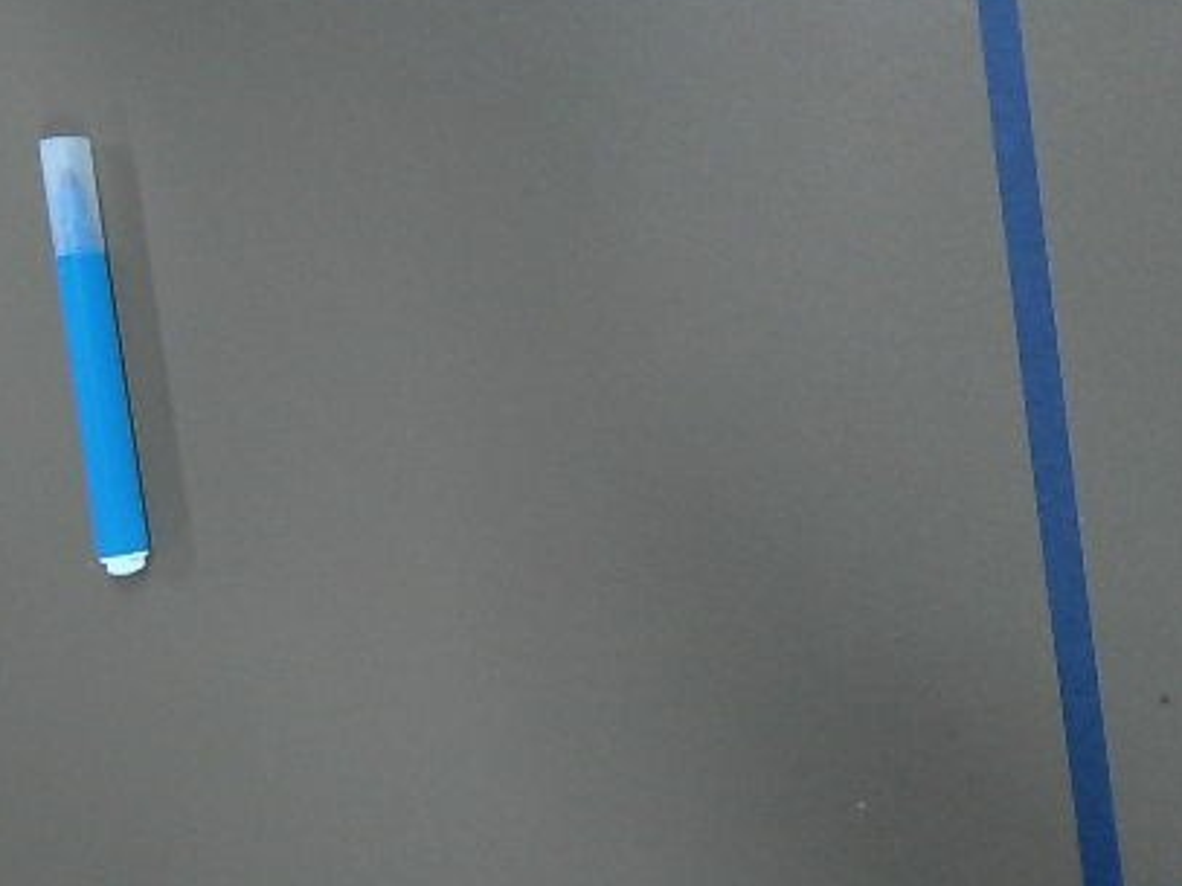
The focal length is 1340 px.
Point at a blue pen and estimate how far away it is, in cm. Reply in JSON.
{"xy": [117, 509], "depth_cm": 40.6}
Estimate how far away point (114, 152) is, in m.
0.412
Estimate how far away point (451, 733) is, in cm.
40.0
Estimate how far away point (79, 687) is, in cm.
42.4
